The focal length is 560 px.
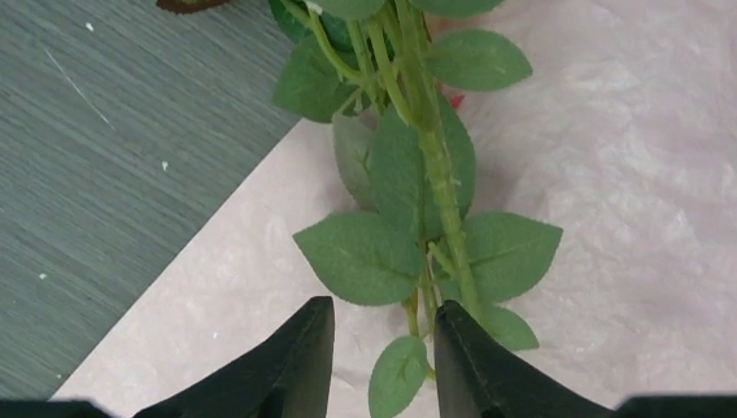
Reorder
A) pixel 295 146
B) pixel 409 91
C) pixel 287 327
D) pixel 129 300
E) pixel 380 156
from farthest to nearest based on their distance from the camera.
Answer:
pixel 129 300
pixel 295 146
pixel 380 156
pixel 409 91
pixel 287 327

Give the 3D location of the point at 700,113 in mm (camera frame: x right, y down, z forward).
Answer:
(116, -33, 192)

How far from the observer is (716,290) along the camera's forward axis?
0.204m

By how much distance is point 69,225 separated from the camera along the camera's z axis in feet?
0.744

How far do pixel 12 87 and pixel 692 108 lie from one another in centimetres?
24.8

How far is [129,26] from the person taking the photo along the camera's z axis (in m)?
0.208

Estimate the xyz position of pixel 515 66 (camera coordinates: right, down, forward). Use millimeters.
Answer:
(41, -39, 155)

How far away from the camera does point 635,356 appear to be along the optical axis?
213mm

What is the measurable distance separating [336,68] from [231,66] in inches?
1.76

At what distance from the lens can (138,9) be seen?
207mm

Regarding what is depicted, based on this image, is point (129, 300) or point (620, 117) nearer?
point (620, 117)

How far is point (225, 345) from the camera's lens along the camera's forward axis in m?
0.229

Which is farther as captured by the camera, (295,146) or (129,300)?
(129,300)

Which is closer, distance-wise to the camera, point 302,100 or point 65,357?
point 302,100

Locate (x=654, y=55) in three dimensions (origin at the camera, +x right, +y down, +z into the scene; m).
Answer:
(0.098, -0.052, 0.190)

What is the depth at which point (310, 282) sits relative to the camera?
0.721 feet

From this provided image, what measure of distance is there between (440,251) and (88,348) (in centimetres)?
15.9

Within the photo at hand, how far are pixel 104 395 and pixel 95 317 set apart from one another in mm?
35

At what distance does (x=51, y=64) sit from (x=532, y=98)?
6.93 inches

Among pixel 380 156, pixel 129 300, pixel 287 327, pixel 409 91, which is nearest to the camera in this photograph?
pixel 287 327

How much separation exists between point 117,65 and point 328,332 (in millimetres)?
141

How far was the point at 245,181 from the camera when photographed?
0.214 metres

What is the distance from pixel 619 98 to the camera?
0.636 ft
